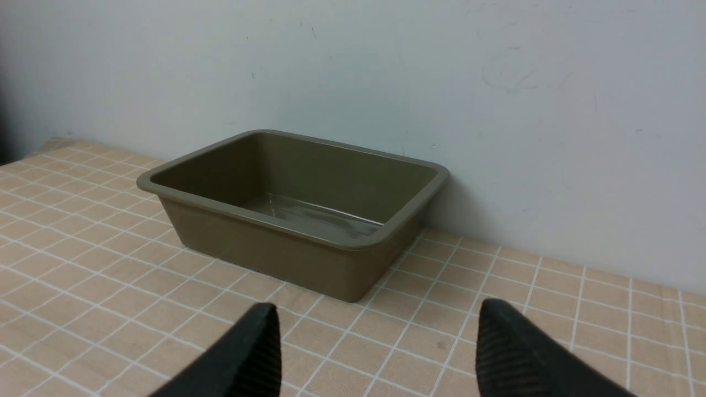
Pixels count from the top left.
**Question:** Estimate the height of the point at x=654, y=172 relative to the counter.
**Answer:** The point at x=654, y=172 is 12.3 cm above the counter.

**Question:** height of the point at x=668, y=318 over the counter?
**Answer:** Relative to the counter, the height of the point at x=668, y=318 is 0.0 cm.

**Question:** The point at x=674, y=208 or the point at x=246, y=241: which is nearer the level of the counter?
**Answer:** The one that's lower is the point at x=246, y=241.

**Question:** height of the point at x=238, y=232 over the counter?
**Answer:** The point at x=238, y=232 is 5.6 cm above the counter.

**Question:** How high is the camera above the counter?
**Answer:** The camera is 31.3 cm above the counter.

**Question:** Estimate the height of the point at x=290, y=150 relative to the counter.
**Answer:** Relative to the counter, the height of the point at x=290, y=150 is 7.4 cm.

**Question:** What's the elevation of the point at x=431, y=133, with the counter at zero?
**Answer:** Relative to the counter, the height of the point at x=431, y=133 is 12.4 cm.

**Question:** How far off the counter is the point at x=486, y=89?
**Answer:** Relative to the counter, the height of the point at x=486, y=89 is 18.4 cm.

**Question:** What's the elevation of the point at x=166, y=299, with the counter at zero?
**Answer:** The point at x=166, y=299 is 0.0 cm above the counter.

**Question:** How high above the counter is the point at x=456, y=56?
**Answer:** Relative to the counter, the height of the point at x=456, y=56 is 21.6 cm.

